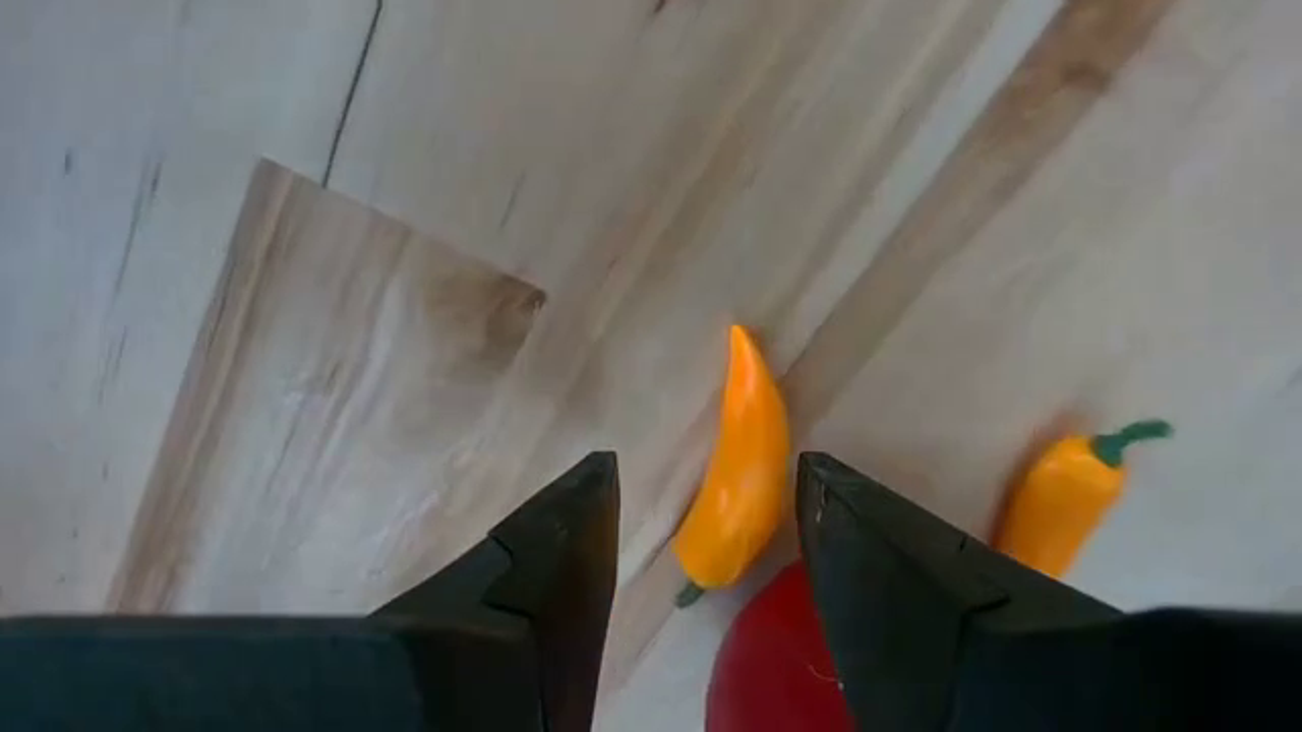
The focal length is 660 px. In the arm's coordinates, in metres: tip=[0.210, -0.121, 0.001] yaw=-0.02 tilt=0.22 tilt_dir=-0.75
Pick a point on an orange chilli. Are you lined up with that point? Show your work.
Orange chilli: at (737, 468)
Spot straight below the gripper: (698, 439)
Error right in the image ≈ 0.006 m
Error up in the image ≈ -0.004 m
Image right, in the arm's axes = (cos(yaw), sin(yaw)) = (cos(-0.02), sin(-0.02)) = (1.000, -0.020)
Image up, in the arm's axes = (-sin(yaw), cos(yaw)) = (0.020, 1.000)
Move = error right · image right + error up · image up = 0.006 · (1.000, -0.020) + (-0.004) · (0.020, 1.000) = (0.006, -0.004) m
Goal = tip + move = (0.210, -0.121) + (0.006, -0.004) = (0.216, -0.125) m
Length of the move = √(0.006² + (-0.004)²) = 0.007 m
Lined up (within 0.02 m)? 0.007 < 0.02, so yes
